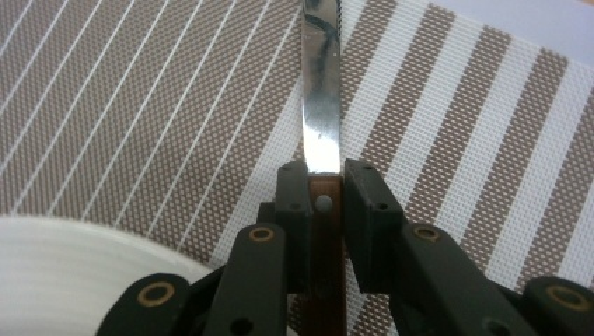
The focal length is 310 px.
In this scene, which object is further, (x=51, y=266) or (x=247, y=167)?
(x=247, y=167)

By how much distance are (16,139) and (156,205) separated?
0.06m

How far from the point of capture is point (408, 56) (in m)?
0.12

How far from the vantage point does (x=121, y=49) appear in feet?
0.40

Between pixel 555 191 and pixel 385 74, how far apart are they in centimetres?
7.4

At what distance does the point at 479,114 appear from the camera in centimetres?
11.3

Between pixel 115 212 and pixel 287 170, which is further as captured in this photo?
pixel 115 212

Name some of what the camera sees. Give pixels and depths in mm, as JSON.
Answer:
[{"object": "table knife", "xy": [322, 119], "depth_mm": 93}]

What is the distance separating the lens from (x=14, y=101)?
0.12m

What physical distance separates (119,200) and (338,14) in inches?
4.01

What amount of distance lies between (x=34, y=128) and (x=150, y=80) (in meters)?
0.05

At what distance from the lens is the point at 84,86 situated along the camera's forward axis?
11.9cm

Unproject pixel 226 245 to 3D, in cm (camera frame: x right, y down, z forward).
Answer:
(-2.5, 2.8, 11.0)

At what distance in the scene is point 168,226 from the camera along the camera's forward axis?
0.11m

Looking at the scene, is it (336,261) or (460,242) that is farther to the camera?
(460,242)

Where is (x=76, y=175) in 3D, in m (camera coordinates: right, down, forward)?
(-0.084, 0.003, 0.115)

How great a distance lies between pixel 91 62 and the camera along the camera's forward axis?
121 mm

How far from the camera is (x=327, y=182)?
3.53 inches
